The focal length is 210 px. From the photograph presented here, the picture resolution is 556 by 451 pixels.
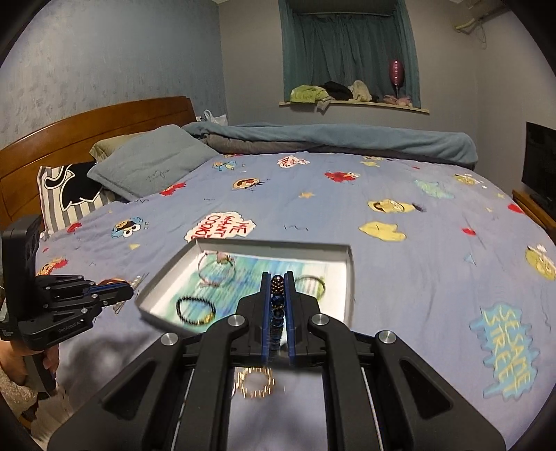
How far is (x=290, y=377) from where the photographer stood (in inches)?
7.21

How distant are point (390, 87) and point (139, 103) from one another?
8.903ft

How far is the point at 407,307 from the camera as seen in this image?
233 millimetres

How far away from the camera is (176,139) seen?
1087 mm

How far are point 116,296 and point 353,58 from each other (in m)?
3.071

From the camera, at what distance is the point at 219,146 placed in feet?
4.082

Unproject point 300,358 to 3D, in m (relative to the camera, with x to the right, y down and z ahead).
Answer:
(0.009, 0.047, 0.066)

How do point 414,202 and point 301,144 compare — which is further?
point 301,144

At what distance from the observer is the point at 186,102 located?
1.534 meters

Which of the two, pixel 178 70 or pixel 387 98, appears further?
pixel 387 98

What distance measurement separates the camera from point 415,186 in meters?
0.590

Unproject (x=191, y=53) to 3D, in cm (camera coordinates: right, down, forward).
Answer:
(-82.8, -172.0, 146.2)

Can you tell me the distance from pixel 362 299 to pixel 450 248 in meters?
0.233

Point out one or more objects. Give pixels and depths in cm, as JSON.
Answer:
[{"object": "bed", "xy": [399, 250], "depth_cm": 33.9}]

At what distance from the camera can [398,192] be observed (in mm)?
569

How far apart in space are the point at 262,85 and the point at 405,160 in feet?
6.046

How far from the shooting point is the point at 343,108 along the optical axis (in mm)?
1886

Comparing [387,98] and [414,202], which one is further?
[387,98]
